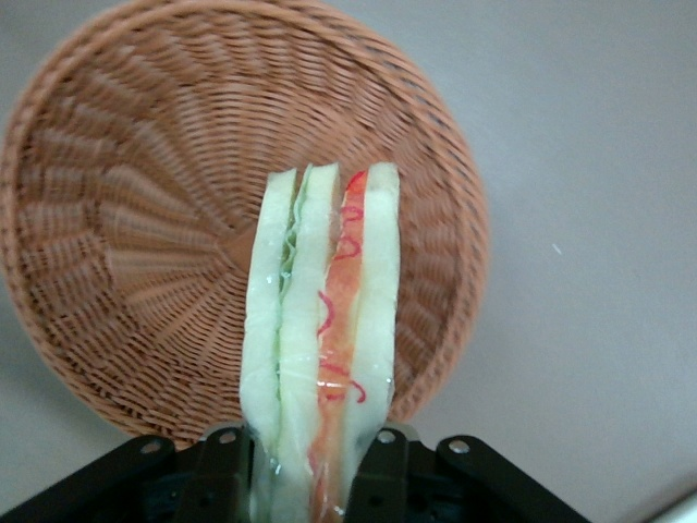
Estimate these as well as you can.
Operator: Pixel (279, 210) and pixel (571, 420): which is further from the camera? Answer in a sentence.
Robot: My answer is pixel (571, 420).
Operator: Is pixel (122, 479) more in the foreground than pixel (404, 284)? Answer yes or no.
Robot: Yes
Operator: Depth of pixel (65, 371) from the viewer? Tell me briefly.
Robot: Approximately 272 millimetres.
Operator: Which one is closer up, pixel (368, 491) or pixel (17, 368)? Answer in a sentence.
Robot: Pretty sure it's pixel (368, 491).
